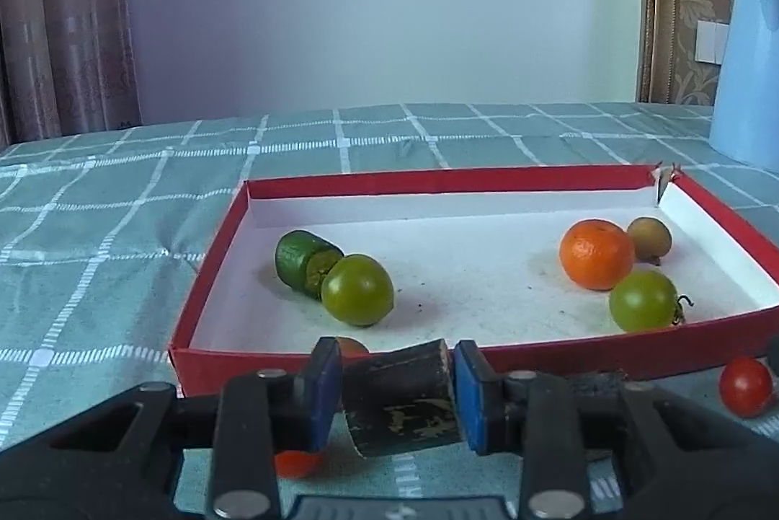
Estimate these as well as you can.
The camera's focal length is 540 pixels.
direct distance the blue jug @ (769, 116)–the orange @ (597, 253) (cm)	40
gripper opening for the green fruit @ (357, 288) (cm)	3
